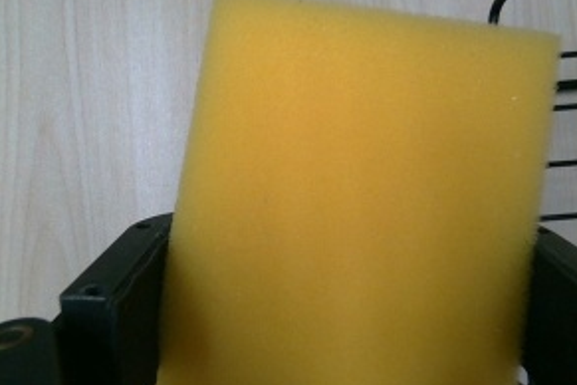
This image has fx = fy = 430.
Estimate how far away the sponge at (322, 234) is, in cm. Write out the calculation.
Physical size ≈ 6.6 cm
Endpoints: (175, 215), (529, 262)
Apparent size = √((529 - 175)² + (262 - 215)²) = 357 px
Distance = focal length · physical size / apparent size = 430 · 6.6 / 357 = 7.9 cm
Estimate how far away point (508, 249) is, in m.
0.077
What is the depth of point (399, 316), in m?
0.075
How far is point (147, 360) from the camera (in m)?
0.077
